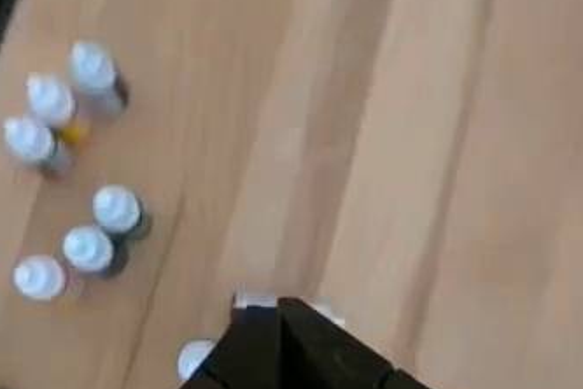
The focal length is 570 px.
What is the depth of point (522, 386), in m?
0.238
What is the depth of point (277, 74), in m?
0.271
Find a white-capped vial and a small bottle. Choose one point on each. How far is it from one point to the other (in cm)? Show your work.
White-capped vial: pixel (100, 84), depth ≈ 24.3 cm
Small bottle: pixel (123, 218), depth ≈ 22.8 cm
Offset across the image ≈ 5.9 cm
Depth offset = 24.3 - 22.8 = 1.5 cm
Straight-line distance = √(offset across the image² + depth offset²) = √(5.9² + 1.5²) = 6.1 cm
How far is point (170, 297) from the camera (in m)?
0.257
